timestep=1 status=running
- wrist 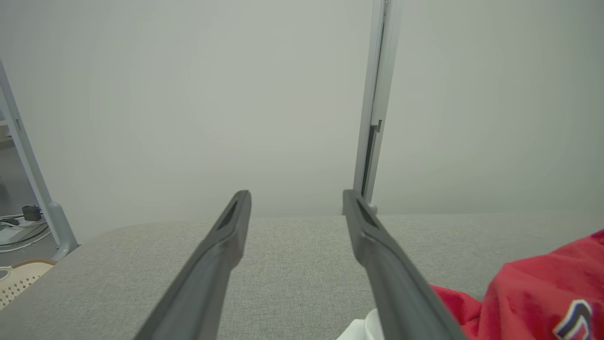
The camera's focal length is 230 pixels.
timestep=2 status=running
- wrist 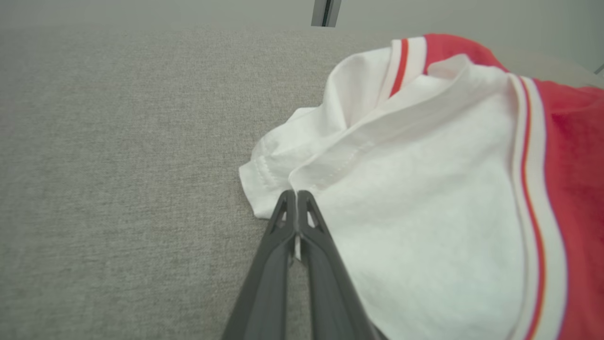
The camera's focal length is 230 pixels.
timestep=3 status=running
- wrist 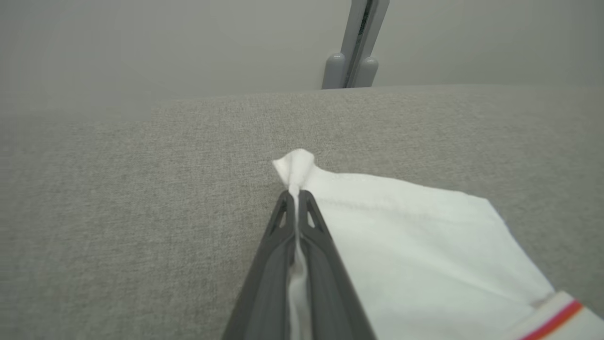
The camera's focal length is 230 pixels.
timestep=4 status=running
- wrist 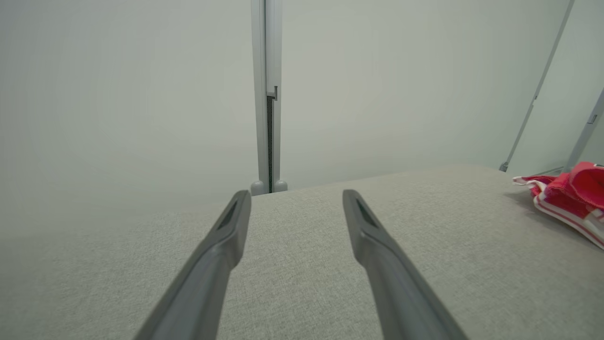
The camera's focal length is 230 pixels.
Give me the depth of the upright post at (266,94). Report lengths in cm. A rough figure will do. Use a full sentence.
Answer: The upright post at (266,94) has a depth from the camera of 59 centimetres.
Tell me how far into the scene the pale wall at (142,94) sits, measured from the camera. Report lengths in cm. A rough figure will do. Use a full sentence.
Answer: The pale wall at (142,94) has a depth from the camera of 50 centimetres.
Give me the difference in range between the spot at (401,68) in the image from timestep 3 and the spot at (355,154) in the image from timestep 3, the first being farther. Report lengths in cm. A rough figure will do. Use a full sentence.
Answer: The spot at (401,68) in the image from timestep 3 sits deeper in the scene than the spot at (355,154) in the image from timestep 3, by 37 centimetres.
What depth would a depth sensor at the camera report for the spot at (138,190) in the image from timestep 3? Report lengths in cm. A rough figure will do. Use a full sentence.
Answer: The z-distance from the camera to the spot at (138,190) in the image from timestep 3 is 12 centimetres.
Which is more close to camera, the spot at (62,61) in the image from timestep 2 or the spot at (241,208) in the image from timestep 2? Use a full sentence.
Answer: In the comparison between the spot at (62,61) in the image from timestep 2 and the spot at (241,208) in the image from timestep 2, the closer to the camera is the spot at (241,208) in the image from timestep 2.
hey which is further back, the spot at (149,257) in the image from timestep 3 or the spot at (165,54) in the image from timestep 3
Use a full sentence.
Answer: Of the two, the spot at (149,257) in the image from timestep 3 and the spot at (165,54) in the image from timestep 3, the farther is the spot at (165,54) in the image from timestep 3.
